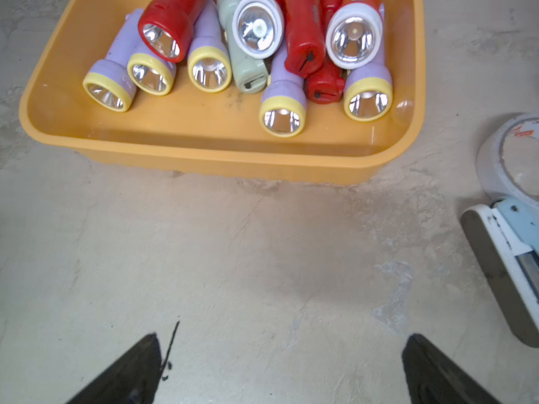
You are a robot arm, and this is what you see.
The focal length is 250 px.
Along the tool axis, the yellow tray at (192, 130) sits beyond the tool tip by 0.23 m.
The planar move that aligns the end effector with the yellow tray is 0.11 m left and 0.04 m up.
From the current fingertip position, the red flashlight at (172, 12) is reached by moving 0.11 m left, 0.14 m up and 0.24 m forward.
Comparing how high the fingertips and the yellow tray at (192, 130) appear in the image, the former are lower.
